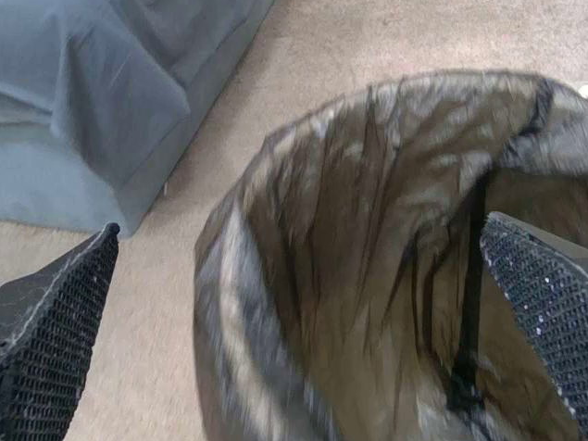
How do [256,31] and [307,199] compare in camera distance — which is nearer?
[307,199]

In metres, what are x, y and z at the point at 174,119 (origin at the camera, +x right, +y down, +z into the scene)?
(-0.171, -0.108, 0.629)

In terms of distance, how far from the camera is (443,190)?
371 millimetres

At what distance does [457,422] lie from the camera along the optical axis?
48.0 centimetres

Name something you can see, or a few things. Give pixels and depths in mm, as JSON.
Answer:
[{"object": "bin", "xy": [341, 245], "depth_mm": 398}]

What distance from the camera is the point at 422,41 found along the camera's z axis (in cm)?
95.1

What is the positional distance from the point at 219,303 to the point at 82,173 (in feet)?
1.754

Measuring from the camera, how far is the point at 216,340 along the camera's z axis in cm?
22.9

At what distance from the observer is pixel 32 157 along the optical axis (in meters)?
0.694

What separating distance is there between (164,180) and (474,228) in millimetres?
575

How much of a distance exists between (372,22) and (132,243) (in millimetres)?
663

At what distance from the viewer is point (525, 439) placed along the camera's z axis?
44.6cm

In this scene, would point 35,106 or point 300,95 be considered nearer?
point 35,106

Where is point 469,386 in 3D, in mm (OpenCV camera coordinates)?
(179, 128, 480)

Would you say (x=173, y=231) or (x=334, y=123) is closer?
(x=334, y=123)

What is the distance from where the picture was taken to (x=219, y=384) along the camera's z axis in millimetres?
220

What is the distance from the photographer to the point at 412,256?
0.417 metres

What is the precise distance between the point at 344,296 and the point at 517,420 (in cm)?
19.4
